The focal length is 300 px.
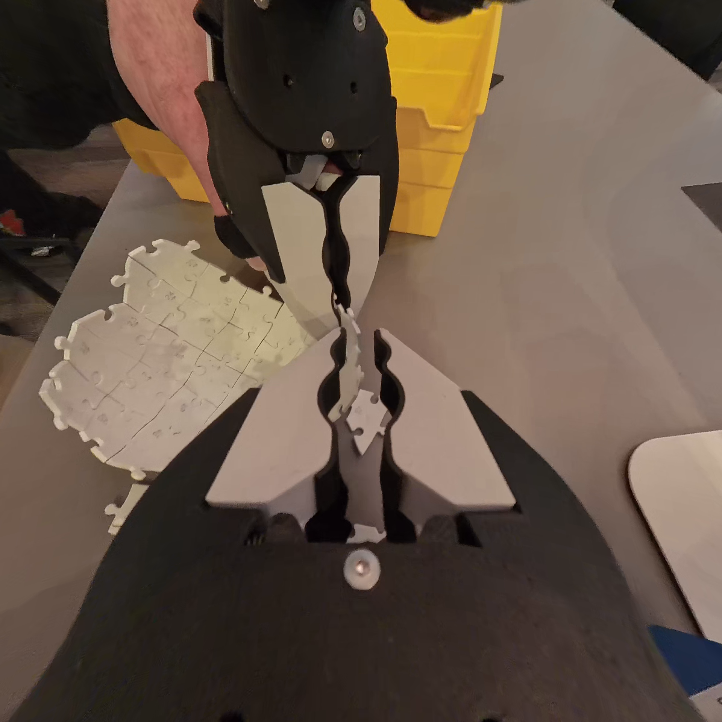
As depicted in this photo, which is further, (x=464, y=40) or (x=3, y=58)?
(x=464, y=40)

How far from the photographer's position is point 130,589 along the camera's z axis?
0.050 meters

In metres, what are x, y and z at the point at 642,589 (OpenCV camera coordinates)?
(0.142, 0.116, 0.153)

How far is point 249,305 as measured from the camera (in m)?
0.193

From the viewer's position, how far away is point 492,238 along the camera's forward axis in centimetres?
27.4

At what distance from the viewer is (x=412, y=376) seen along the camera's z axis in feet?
0.330

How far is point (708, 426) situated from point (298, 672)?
270 mm

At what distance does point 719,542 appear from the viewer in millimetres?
158

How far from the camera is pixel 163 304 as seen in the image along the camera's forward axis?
171 millimetres

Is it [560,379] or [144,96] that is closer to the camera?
[144,96]

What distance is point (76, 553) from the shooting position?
169mm

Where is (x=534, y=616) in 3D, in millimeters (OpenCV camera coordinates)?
(25, 38, 45)

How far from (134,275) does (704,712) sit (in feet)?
0.910

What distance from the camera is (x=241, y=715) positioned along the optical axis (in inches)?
1.44

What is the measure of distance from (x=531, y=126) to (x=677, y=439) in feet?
1.211

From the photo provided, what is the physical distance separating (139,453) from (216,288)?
9.8cm

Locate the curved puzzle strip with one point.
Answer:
(351,359)

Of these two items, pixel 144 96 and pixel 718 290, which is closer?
pixel 144 96
